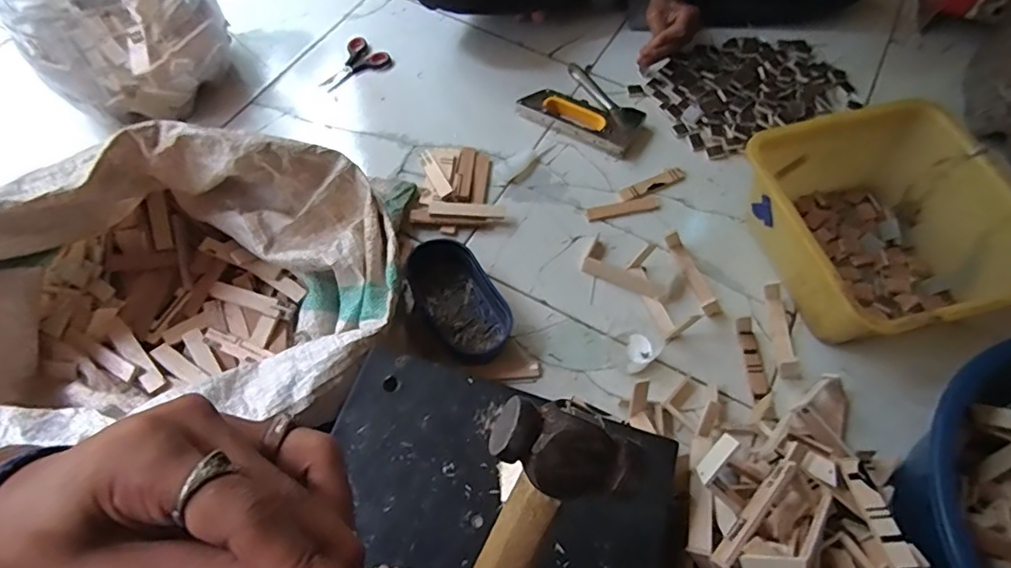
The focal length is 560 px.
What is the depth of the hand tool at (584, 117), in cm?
82.8
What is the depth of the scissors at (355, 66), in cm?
86.7
